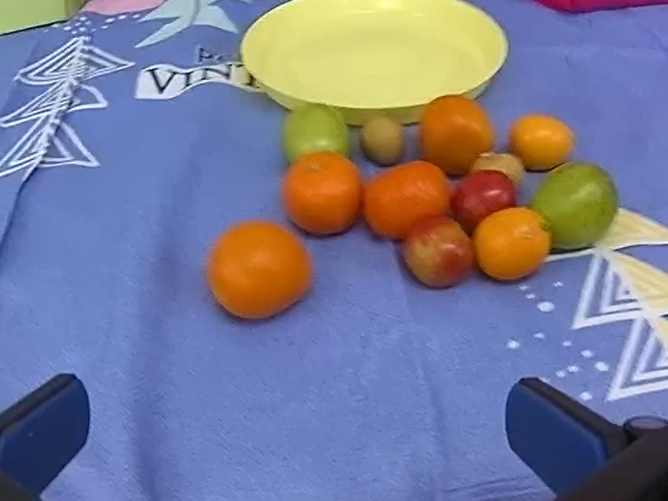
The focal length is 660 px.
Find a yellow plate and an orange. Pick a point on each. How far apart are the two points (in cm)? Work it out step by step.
Yellow plate: at (365, 52), depth ≈ 45.5 cm
Orange: at (258, 261), depth ≈ 26.7 cm
Difference in the image plane ≈ 15.3 cm
Depth difference = 45.5 - 26.7 = 18.8 cm
Straight-line distance = √(difference in the image plane² + depth difference²) = √(15.3² + 18.8²) = 24.2 cm
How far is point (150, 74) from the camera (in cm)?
44.2
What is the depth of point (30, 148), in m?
0.393
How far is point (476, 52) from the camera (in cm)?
44.2
